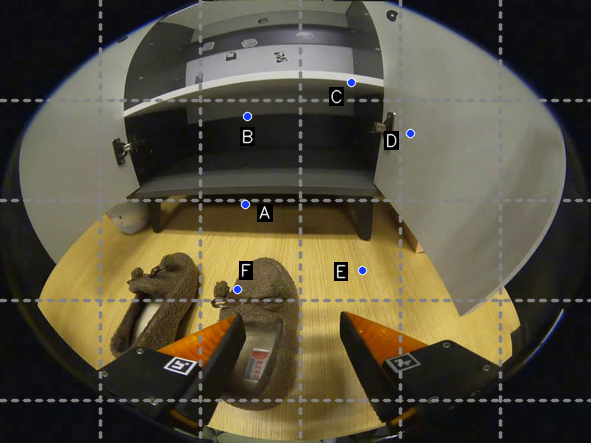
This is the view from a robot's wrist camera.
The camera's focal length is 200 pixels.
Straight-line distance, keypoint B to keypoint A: thirty-one centimetres.
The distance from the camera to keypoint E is thirty-two centimetres.
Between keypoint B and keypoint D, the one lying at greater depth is keypoint B.
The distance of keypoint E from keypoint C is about thirty-four centimetres.
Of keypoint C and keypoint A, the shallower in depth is keypoint C.
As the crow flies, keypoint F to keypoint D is thirty centimetres.
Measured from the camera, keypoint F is twenty-two centimetres away.
